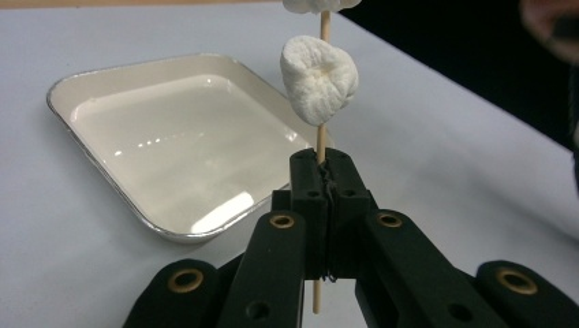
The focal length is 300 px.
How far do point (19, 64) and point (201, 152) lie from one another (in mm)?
149

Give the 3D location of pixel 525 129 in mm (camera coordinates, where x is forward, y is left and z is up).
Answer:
(423, -339, 51)

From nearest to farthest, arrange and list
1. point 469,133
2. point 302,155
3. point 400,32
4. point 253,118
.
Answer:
point 302,155 < point 253,118 < point 469,133 < point 400,32

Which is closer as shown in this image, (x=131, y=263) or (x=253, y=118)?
(x=131, y=263)

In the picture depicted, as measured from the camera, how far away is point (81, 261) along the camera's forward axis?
0.137m

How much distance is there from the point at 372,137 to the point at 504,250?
0.460 feet

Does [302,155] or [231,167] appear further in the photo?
[231,167]

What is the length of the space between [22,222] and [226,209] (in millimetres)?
97

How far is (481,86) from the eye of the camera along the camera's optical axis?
79.6 centimetres

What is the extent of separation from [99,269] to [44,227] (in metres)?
0.036

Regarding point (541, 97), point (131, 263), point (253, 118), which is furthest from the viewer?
point (541, 97)

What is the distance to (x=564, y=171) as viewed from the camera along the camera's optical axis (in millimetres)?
362

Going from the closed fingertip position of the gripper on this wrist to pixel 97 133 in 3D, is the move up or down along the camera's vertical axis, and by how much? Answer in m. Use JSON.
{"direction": "up", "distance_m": 0.027}

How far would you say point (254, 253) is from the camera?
62 millimetres

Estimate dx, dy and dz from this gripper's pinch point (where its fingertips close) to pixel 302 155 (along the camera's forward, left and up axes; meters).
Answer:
(0.001, 0.005, 0.011)

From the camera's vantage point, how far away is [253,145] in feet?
0.738

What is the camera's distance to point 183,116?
22.4 centimetres

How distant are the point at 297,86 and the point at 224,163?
113 mm

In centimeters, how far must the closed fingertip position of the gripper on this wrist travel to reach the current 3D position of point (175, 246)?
8.8

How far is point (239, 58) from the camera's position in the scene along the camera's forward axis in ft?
1.034

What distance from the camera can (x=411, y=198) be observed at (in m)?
0.239

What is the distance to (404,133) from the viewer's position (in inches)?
12.21

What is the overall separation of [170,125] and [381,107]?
22.8 cm

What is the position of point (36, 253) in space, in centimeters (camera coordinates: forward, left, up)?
(13.4, 11.5, -4.1)

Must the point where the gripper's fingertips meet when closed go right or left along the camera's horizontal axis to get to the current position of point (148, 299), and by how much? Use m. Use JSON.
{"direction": "left", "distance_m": 0.035}

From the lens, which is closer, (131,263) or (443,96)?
(131,263)

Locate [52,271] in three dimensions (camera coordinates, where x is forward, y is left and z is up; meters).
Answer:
(0.131, 0.106, -0.048)
